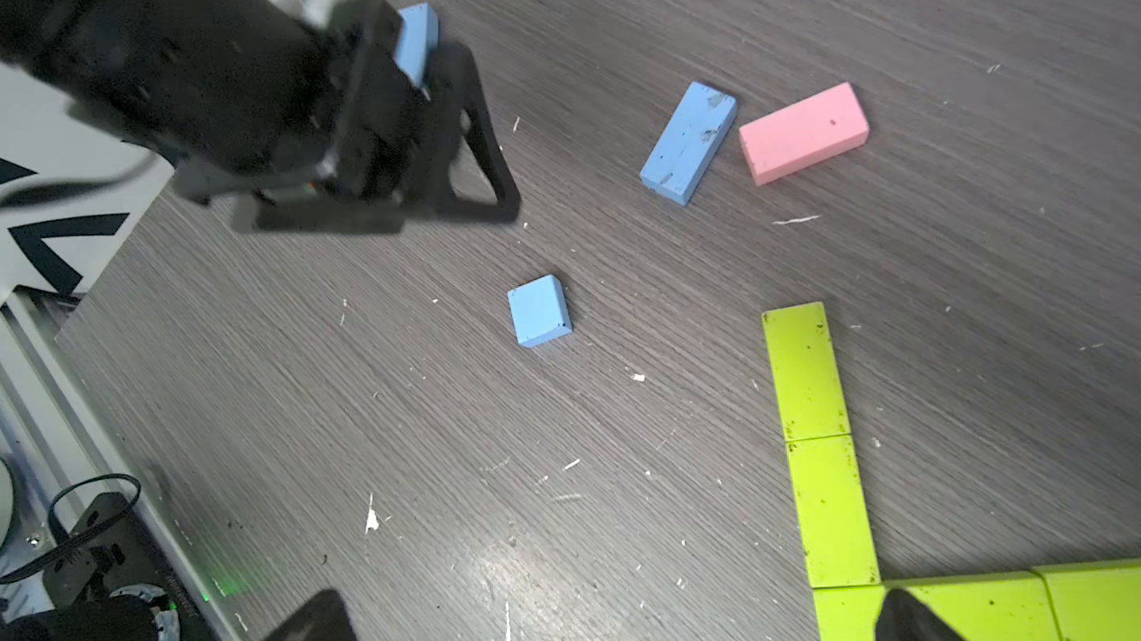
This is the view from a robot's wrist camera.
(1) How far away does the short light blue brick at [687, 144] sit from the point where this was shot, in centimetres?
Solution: around 30.2 centimetres
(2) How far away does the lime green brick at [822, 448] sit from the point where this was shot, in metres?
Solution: around 0.249 metres
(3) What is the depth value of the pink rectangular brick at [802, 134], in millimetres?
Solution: around 283 millimetres
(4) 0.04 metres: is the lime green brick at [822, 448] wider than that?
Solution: no
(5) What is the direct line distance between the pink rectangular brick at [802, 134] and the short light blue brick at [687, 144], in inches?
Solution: around 2.4 inches
